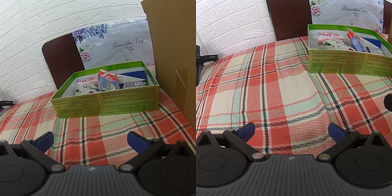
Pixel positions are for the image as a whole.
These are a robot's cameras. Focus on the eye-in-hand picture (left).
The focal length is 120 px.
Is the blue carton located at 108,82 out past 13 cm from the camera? Yes.
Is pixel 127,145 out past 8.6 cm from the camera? Yes.
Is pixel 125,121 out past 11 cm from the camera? Yes.
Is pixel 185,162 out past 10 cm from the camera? No.
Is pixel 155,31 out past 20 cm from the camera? Yes.
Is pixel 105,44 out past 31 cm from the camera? Yes.
